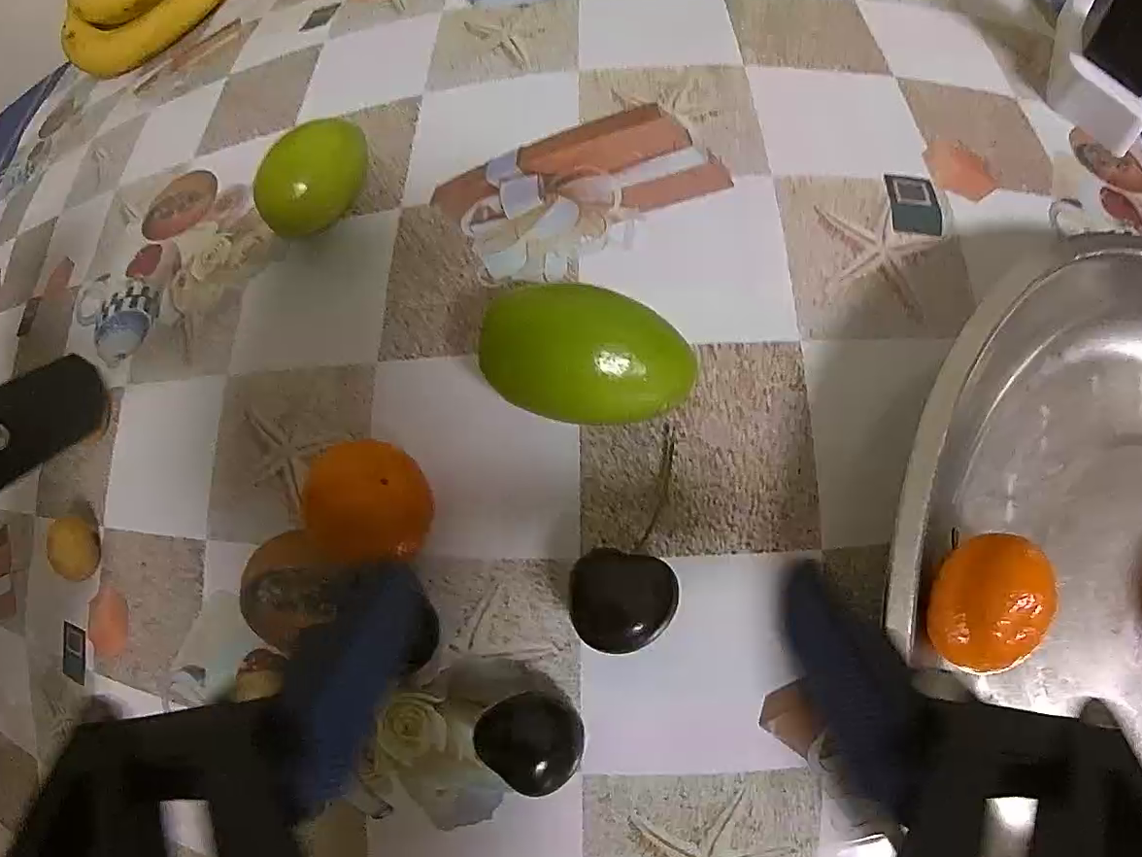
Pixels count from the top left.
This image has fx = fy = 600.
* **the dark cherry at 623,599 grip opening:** 2.6 cm.
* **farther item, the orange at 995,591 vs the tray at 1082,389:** The tray.
